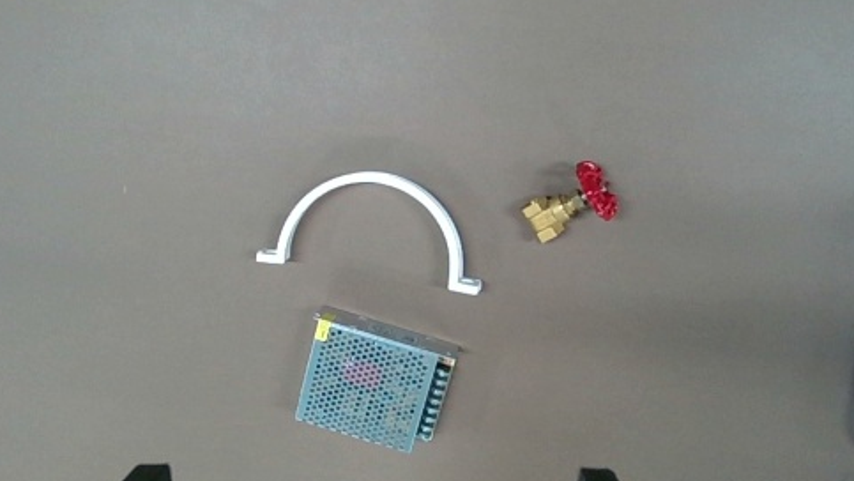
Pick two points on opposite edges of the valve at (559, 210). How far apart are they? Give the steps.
Actual size ≈ 6.9 cm
Edges: (533, 226), (607, 184)
Apparent size = √((607 - 533)² + (226 - 184)²) = 85 px
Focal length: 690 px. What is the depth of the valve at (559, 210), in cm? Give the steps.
Depth = focal length × actual size / apparent size = 690 × 6.9 / 85 = 56.0 cm
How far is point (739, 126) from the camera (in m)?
0.56
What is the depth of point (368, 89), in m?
0.59
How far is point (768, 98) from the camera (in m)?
0.56
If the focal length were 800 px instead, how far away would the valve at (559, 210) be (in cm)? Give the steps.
Depth = focal length × actual size / apparent size = 800 × 6.9 / 85 = 64.9 cm
